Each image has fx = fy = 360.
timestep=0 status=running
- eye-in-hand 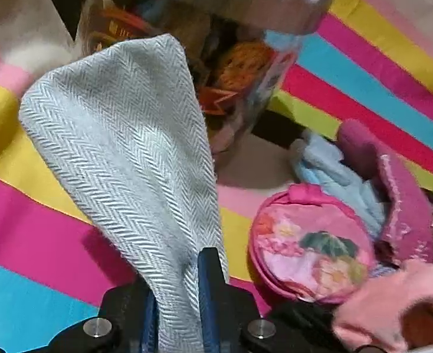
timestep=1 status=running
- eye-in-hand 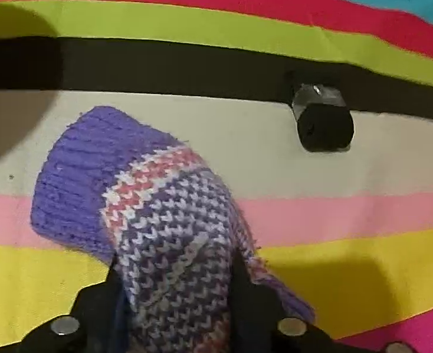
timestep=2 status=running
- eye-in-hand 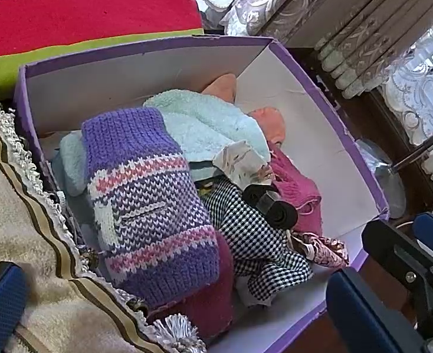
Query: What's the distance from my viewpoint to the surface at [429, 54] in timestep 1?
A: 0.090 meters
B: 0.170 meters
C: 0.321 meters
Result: C
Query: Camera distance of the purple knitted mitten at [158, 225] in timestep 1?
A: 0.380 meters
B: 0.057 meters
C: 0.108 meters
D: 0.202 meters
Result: C
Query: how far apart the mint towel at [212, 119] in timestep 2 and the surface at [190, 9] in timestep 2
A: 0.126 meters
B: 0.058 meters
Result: A
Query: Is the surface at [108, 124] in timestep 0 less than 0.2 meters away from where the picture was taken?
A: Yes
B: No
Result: A
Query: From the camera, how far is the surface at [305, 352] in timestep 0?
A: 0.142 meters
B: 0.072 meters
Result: B
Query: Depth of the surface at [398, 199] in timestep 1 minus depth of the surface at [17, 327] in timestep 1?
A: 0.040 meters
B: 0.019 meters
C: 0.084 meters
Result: C
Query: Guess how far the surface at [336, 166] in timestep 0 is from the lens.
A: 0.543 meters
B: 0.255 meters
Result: B
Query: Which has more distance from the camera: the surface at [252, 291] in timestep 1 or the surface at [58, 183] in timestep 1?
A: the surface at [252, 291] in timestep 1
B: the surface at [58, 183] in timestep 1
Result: B
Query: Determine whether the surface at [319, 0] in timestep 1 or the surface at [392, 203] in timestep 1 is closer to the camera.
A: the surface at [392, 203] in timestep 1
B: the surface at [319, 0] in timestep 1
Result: A
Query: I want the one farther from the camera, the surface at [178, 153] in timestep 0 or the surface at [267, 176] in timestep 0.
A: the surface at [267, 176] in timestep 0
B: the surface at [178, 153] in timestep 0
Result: A
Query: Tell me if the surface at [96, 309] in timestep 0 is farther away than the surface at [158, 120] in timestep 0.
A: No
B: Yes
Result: B
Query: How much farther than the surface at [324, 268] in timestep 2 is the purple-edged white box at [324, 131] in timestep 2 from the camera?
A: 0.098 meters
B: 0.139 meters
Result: A
